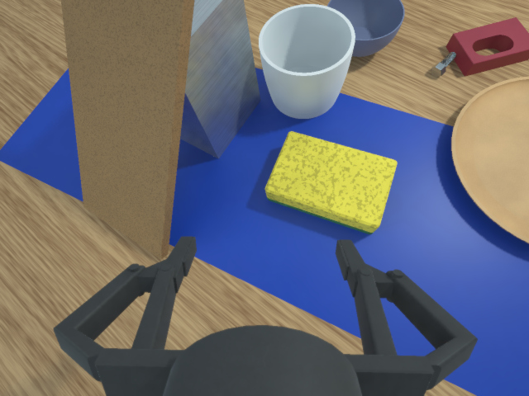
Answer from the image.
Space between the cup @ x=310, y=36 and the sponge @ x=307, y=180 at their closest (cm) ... 2.9 centimeters
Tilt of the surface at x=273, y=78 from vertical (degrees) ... 3°
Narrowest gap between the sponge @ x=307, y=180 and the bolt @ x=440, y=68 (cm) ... 13.2 centimeters
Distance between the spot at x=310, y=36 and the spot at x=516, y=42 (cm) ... 21.9 centimeters
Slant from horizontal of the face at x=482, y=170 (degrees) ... 0°
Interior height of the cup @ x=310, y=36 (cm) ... 6.9 centimeters
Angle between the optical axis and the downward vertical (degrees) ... 22°
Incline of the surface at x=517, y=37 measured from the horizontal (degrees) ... 1°
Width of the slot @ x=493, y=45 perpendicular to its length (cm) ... 2.3 centimeters
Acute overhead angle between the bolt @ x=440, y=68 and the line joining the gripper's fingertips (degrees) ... 47°
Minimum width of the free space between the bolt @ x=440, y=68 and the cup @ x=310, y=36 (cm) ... 10.0 centimeters
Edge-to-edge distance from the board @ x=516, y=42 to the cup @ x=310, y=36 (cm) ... 13.1 centimeters
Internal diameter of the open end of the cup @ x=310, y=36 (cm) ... 8.3 centimeters
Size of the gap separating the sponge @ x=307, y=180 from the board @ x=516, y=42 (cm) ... 14.9 centimeters
